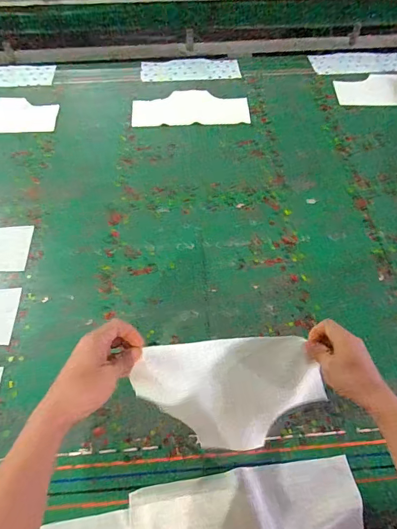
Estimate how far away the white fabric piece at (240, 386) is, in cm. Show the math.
Endpoints: (135, 395), (321, 376)
True size ~ 25.7 cm
Size in the image = sqrt((321 - 135)**2 + (395 - 376)**2) = 187 px
Focal length ~ 400 px
Depth = focal length * true size / size in the image = 400 * 25.7 / 187 = 55.0 cm
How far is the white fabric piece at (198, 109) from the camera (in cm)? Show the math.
Endpoints: (131, 110), (249, 107)
True size ~ 30.2 cm
Size in the image = sqrt((249 - 131)**2 + (110 - 107)**2) = 118 px
Depth = focal length * true size / size in the image = 400 * 30.2 / 118 = 102.4 cm
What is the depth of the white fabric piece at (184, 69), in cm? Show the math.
Endpoints: (140, 71), (239, 68)
True size ~ 29.1 cm
Size in the image = sqrt((239 - 140)**2 + (71 - 68)**2) = 99 px
Depth = focal length * true size / size in the image = 400 * 29.1 / 99 = 117.6 cm
